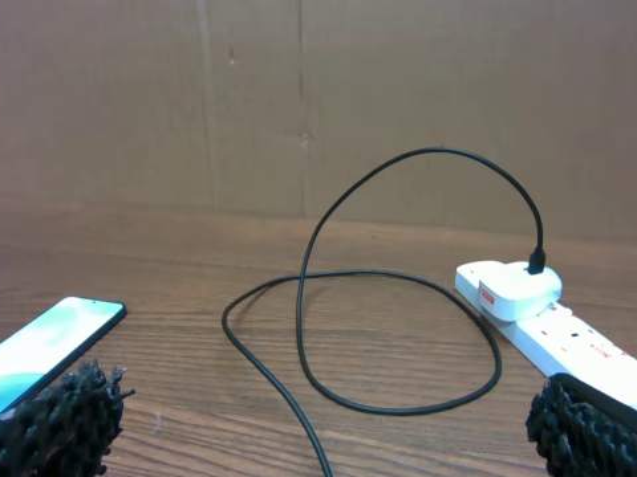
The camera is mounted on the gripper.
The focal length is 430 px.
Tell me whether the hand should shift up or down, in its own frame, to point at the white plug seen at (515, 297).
For pointing at the white plug seen at (515, 297), the required vertical shift in the gripper's own frame is down.

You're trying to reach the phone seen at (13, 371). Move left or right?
The side of the gripper that the phone seen at (13, 371) is on is the left.

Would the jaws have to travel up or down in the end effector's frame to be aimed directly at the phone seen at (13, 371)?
In the tool frame, the vertical direction toward the phone seen at (13, 371) is down.

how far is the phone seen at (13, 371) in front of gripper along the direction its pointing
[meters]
The approach depth from the fingertips to the phone seen at (13, 371) is about 0.198 m.

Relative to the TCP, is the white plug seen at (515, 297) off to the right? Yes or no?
Yes.

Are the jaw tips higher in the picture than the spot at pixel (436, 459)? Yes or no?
Yes.

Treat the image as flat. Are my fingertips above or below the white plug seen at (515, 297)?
The fingertips appear below the white plug seen at (515, 297) in the image.

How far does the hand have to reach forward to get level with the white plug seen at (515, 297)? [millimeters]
The along-axis distance from the fingertips to the white plug seen at (515, 297) works out to 244 mm.

